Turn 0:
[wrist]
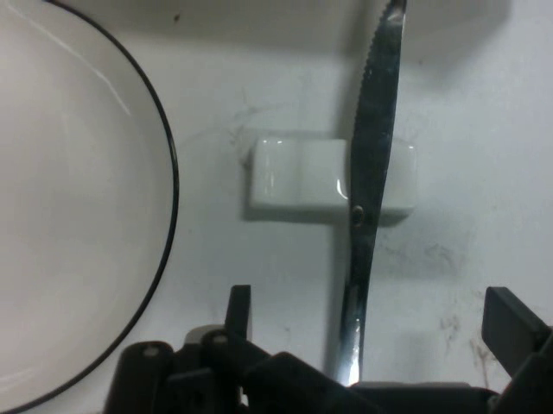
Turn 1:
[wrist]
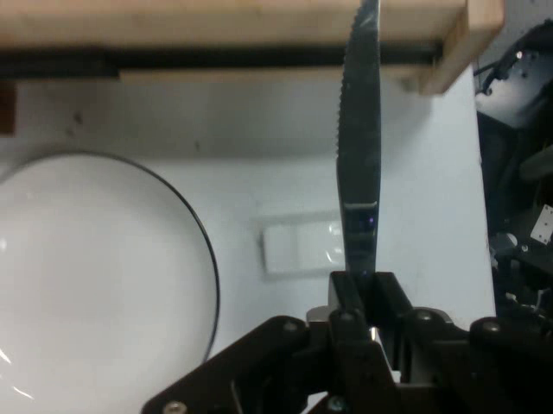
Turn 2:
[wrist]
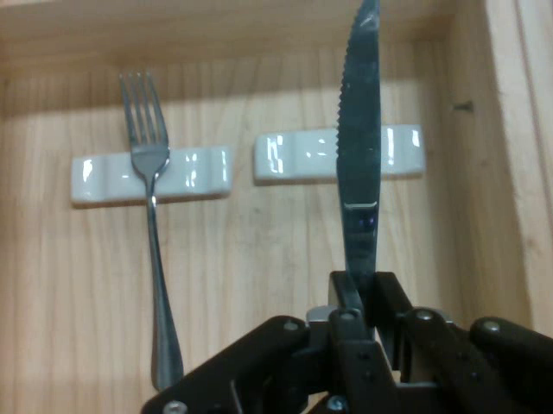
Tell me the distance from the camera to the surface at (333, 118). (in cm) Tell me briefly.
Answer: Its depth is about 35.0 centimeters.
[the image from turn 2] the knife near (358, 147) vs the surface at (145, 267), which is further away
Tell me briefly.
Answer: That's the surface at (145, 267).
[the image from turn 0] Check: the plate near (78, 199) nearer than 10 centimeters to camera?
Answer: No
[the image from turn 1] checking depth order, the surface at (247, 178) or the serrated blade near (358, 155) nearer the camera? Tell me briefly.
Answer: It looks like the serrated blade near (358, 155) is nearer.
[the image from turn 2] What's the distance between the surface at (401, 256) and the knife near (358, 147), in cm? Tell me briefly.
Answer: My estimate is 17.3 centimeters.
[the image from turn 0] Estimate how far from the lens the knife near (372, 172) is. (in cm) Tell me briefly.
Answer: Depth: 23.2 centimeters.
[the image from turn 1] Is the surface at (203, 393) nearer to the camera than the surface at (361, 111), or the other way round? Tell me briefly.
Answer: The surface at (203, 393), I think.
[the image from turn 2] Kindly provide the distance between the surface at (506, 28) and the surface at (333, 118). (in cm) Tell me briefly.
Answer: Approximately 11.7 centimeters.
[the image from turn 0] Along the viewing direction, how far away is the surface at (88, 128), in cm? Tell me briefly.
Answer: About 24.4 centimeters from the camera.
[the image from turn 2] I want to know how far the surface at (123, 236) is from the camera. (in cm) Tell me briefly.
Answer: It's about 34.8 centimeters away.
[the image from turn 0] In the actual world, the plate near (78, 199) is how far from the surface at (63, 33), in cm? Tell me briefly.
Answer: They're about 7.5 centimeters apart.
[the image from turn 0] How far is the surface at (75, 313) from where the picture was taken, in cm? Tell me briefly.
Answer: 23.2 centimeters or so.
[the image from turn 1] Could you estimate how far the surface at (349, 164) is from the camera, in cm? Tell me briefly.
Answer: Close to 17.3 centimeters.
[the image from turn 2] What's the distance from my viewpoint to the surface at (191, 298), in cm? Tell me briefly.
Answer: That's 33.5 centimeters.
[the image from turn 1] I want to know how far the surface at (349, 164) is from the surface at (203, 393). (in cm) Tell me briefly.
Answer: Straight line: 9.3 centimeters.
